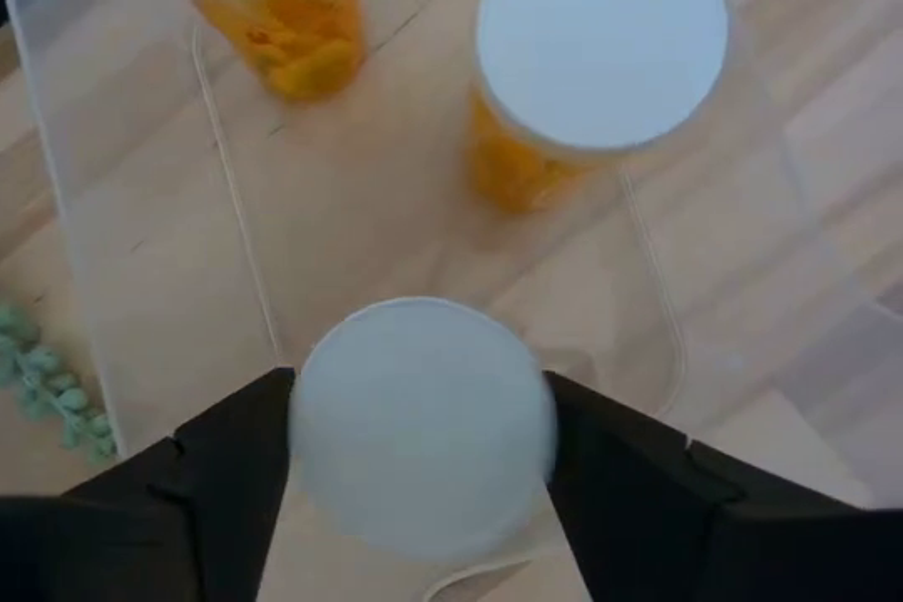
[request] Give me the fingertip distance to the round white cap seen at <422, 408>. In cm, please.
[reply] About 2.3cm.
